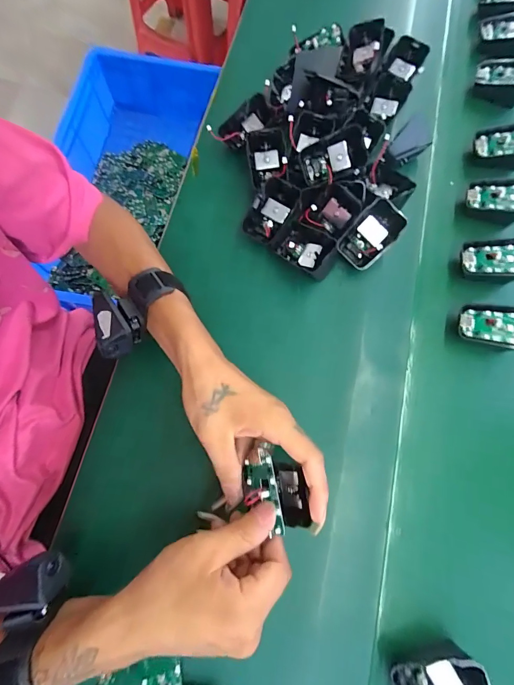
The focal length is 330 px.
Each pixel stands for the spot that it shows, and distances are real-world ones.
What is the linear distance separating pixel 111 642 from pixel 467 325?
15.67 inches

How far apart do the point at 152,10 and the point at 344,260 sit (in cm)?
190.1

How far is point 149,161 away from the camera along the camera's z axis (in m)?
0.844

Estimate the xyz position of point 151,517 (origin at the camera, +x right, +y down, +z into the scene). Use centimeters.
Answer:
(-10.2, 16.9, 31.7)

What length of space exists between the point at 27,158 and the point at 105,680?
0.431 m

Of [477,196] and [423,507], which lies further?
[423,507]

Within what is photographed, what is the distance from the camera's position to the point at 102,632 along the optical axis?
0.700ft

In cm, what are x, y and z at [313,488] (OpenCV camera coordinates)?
(3.9, 10.2, 22.9)

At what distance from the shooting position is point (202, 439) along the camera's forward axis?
255 mm

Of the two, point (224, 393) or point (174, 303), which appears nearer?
point (224, 393)

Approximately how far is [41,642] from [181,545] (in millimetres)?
111

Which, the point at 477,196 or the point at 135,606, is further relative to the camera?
the point at 477,196

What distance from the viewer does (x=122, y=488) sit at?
326mm

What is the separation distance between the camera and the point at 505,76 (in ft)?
1.429

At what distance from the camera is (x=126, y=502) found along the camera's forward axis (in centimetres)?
32.0

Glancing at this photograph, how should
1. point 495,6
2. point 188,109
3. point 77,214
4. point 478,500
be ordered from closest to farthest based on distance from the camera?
point 77,214
point 495,6
point 478,500
point 188,109

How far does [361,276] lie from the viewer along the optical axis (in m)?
0.377

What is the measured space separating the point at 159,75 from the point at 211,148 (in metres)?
0.629

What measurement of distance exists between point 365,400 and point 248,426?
0.475 ft

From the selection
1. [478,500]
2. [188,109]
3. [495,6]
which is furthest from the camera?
[188,109]

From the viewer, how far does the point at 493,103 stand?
454 mm

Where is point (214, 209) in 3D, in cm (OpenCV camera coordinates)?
(-5.2, -16.1, 39.8)

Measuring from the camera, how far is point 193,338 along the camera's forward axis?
0.894ft
